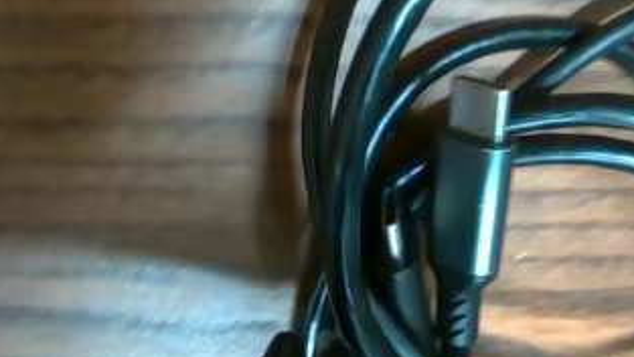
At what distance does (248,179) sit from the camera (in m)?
0.103

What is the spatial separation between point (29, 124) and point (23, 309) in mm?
30

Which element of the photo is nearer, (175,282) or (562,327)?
(175,282)

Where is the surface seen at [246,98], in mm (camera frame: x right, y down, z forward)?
(-11, -12, 98)

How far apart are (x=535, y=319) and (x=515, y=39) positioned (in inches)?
2.21

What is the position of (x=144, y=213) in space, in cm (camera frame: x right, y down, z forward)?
(-2.6, 0.5, 10.1)

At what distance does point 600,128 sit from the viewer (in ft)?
0.365

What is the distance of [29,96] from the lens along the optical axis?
9.1 cm

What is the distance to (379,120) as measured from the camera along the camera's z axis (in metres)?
0.096

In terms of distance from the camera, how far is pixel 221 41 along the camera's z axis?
9.4 centimetres

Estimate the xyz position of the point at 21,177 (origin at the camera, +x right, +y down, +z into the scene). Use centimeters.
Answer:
(-4.3, 0.0, 9.5)

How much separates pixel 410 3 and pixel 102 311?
0.067m

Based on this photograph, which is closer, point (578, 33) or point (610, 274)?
point (578, 33)

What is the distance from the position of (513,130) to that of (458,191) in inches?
0.48

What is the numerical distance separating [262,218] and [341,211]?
0.015 metres

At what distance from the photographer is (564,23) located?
0.100m

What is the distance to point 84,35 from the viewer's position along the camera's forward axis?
0.089 meters

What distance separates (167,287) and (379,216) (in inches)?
1.42

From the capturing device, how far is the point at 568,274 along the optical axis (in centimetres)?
12.4

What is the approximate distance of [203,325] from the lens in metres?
0.111

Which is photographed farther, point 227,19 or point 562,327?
point 562,327
